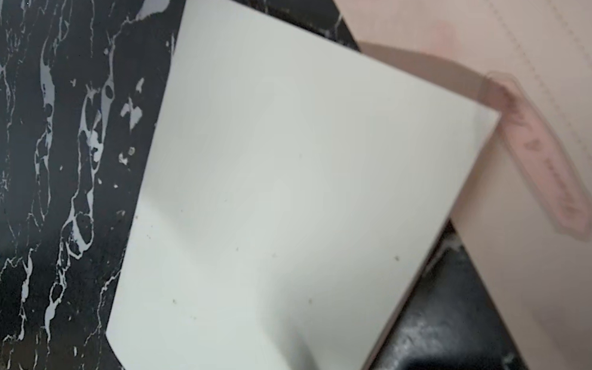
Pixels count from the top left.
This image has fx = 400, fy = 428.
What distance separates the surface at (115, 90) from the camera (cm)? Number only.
17.0
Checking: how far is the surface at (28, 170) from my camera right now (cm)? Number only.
22.6
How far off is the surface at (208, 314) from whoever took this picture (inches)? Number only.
5.3
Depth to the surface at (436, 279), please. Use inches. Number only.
3.6
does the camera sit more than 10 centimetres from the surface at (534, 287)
No
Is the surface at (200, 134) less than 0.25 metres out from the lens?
Yes
